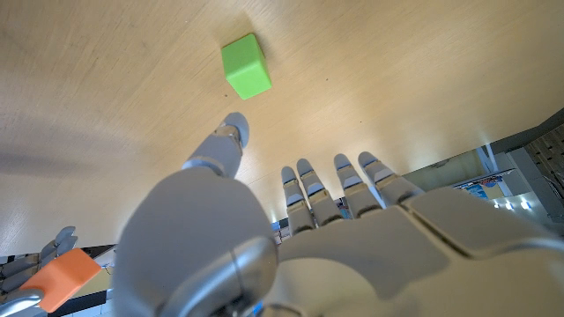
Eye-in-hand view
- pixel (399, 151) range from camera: 666 mm
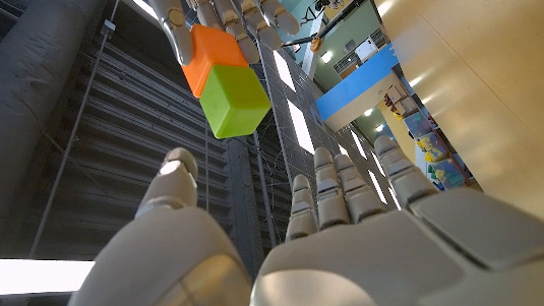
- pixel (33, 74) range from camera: 1754 mm
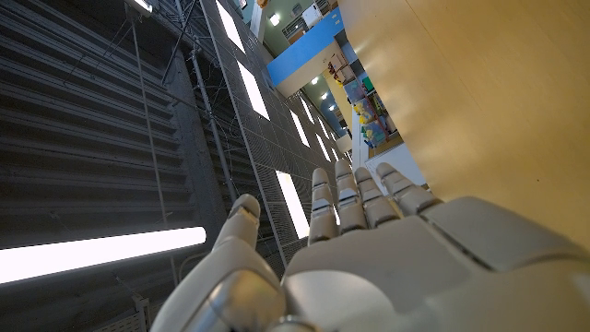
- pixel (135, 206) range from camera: 2144 mm
